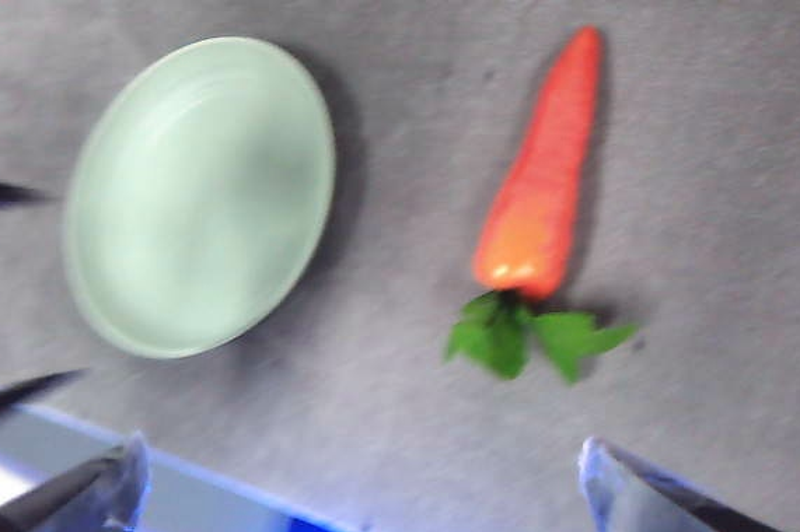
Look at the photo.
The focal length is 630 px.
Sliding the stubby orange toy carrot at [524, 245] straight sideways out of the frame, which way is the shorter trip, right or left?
Right

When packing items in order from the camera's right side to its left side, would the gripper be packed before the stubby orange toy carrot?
No

